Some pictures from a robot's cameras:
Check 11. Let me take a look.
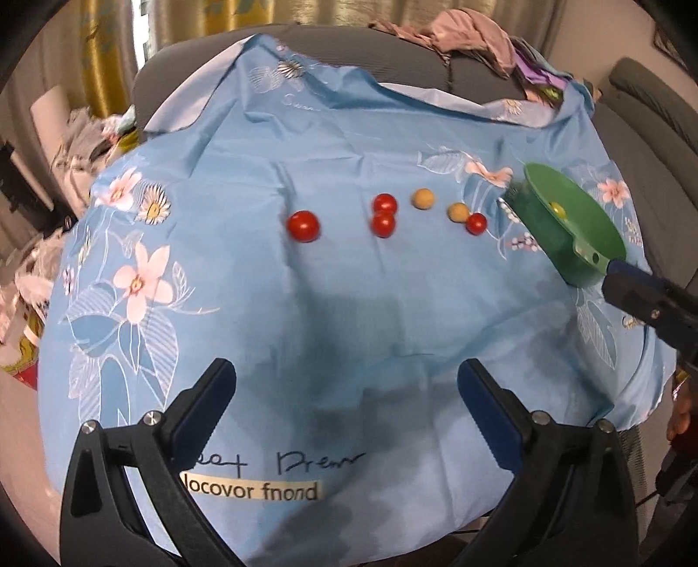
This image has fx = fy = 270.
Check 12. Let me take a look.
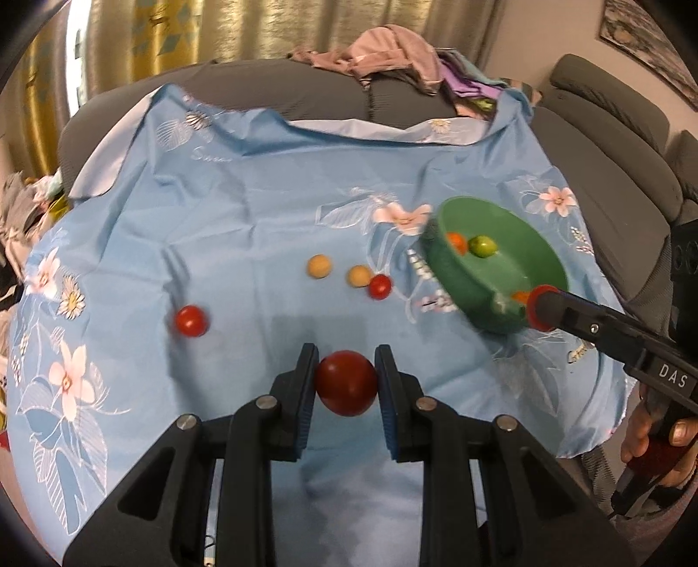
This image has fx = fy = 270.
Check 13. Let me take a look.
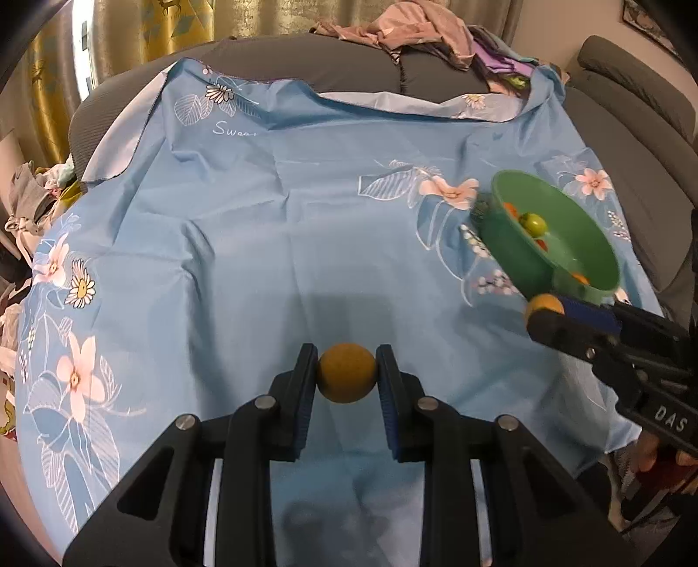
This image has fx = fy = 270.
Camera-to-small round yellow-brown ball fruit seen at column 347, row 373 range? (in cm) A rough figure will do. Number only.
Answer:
10
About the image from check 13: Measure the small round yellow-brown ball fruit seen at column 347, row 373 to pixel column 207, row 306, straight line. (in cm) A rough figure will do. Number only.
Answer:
17
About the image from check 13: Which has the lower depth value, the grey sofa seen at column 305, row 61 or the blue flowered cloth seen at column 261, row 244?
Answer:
blue flowered cloth
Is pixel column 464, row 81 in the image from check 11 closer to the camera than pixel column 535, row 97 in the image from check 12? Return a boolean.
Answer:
true
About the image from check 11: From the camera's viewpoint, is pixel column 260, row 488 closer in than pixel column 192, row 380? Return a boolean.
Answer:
true
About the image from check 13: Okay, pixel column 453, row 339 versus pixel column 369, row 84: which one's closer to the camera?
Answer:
pixel column 453, row 339
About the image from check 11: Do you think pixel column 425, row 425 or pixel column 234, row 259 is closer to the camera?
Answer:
pixel column 425, row 425
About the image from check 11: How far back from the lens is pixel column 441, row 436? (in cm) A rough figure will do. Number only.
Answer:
16
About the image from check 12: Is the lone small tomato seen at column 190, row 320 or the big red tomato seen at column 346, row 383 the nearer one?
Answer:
big red tomato
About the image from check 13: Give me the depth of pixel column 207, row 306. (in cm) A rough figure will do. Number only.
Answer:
21
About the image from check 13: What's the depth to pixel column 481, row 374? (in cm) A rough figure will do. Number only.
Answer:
20
